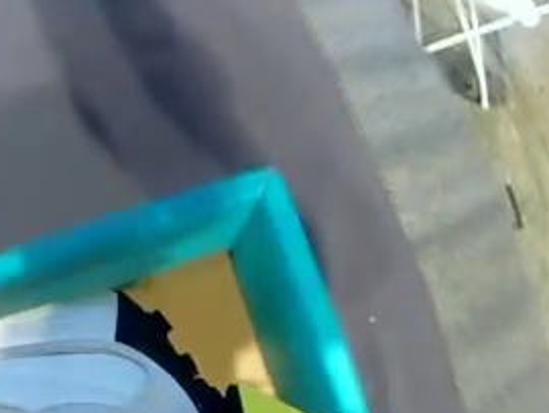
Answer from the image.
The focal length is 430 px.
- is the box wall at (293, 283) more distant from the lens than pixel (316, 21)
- no
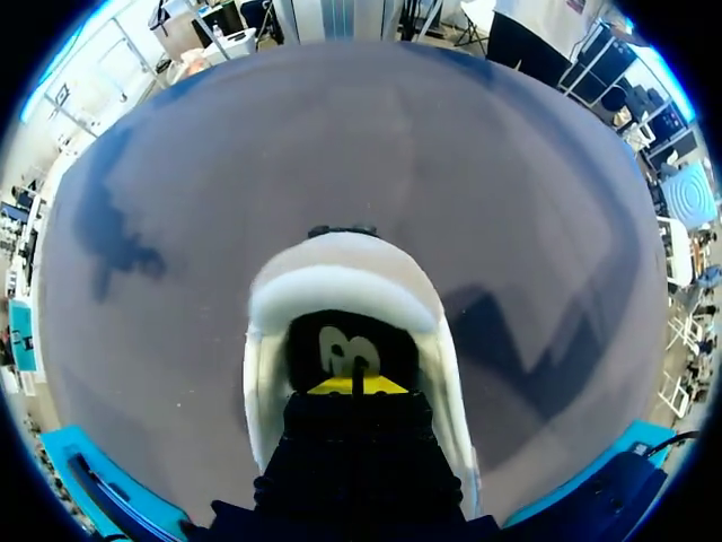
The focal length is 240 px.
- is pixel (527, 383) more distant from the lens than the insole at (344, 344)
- yes
